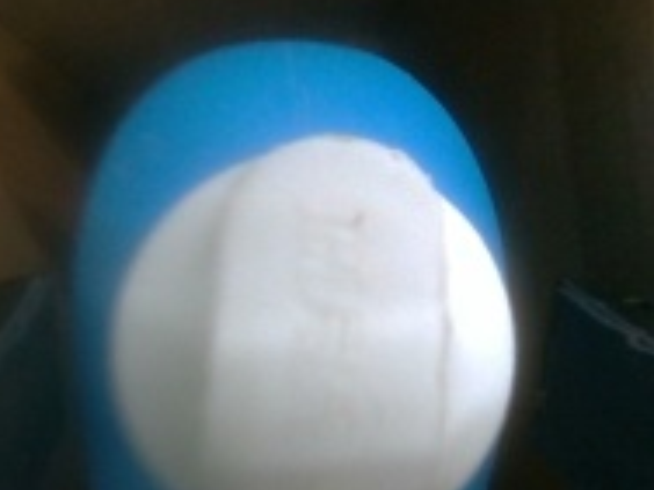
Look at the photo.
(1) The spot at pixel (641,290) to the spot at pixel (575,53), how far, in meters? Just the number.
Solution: 0.04
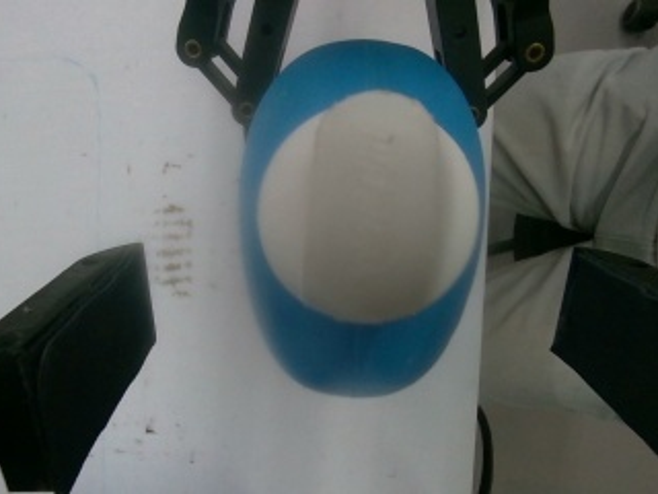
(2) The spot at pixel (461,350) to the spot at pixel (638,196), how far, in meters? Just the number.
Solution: 0.25
